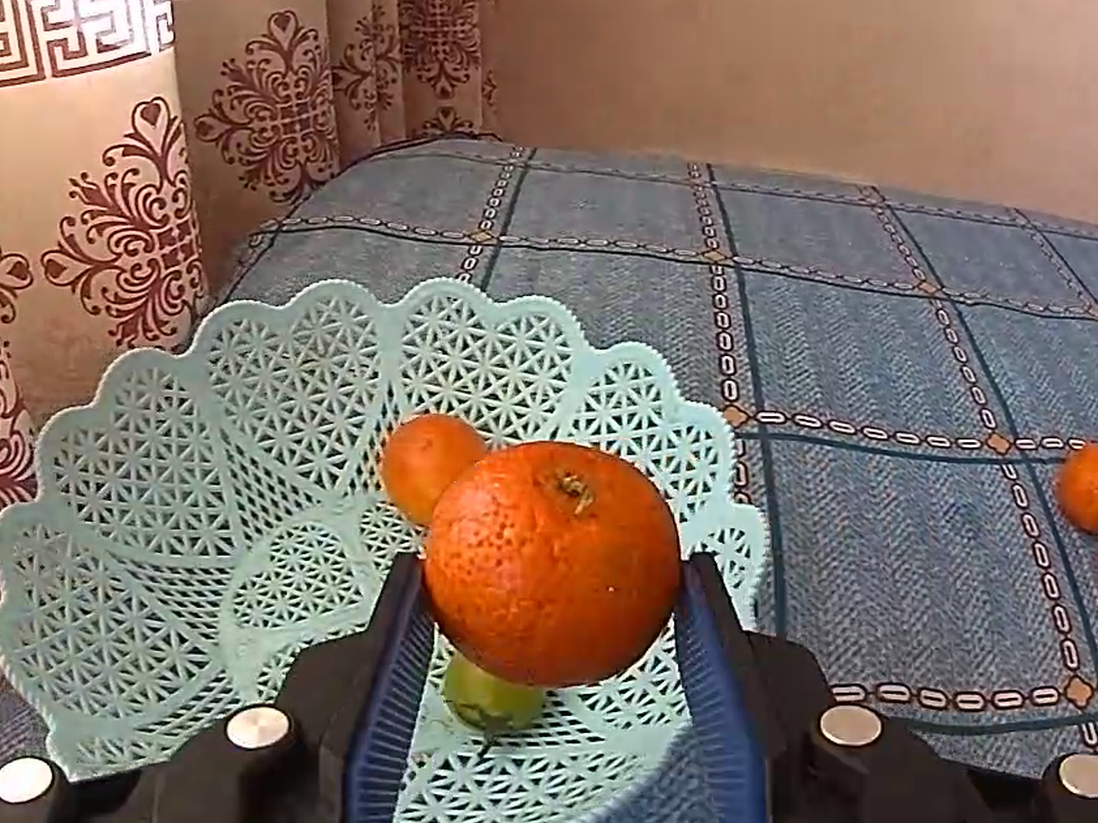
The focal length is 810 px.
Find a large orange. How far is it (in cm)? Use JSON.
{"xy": [552, 560], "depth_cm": 10.4}
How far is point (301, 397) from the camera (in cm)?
28.7
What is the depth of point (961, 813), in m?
0.063
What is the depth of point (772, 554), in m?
0.269
